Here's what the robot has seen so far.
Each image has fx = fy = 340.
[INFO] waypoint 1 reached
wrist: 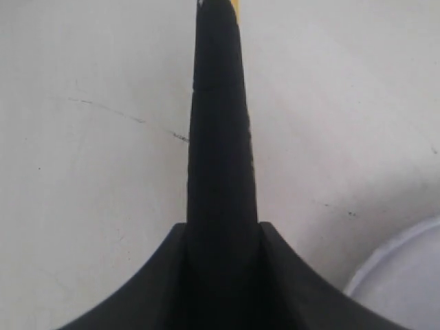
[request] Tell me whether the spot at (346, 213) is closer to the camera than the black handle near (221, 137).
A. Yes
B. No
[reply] B. No
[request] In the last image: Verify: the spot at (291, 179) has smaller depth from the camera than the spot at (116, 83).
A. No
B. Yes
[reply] B. Yes
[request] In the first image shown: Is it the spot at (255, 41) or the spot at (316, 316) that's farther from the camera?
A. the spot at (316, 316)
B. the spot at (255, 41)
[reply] B. the spot at (255, 41)
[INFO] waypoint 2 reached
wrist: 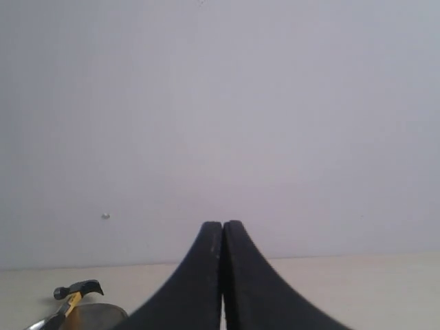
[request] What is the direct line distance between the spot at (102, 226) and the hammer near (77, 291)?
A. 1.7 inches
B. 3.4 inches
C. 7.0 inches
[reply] C. 7.0 inches
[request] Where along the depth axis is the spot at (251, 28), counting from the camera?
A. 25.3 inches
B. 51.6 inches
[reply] A. 25.3 inches
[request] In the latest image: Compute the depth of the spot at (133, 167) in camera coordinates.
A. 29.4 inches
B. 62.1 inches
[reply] A. 29.4 inches
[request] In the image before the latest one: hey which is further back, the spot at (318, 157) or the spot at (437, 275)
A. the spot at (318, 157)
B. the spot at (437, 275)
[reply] A. the spot at (318, 157)
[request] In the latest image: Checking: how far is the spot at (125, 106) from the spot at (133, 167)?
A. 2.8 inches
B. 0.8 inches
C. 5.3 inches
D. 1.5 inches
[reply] C. 5.3 inches
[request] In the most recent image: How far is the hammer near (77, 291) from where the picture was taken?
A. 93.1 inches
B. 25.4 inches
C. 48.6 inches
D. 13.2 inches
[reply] B. 25.4 inches
